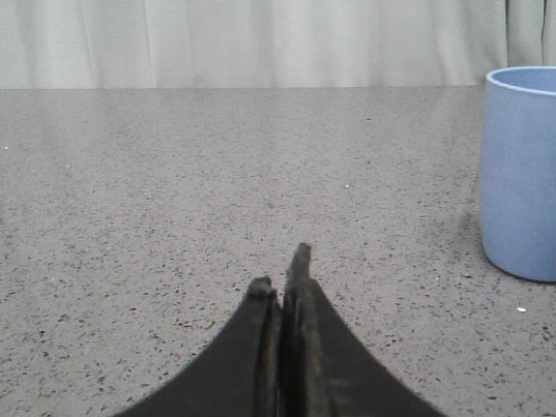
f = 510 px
Which would the camera see as farther away: the point at [457, 358] or the point at [376, 409]? The point at [457, 358]
Of the point at [64, 307] and the point at [358, 48], which lies nearer to the camera? The point at [64, 307]
In terms of distance to the camera, which is greater: the blue cup at pixel [548, 171] or the point at [85, 239]? The point at [85, 239]
Which is at less depth: the point at [172, 350] or the point at [267, 384]? The point at [267, 384]
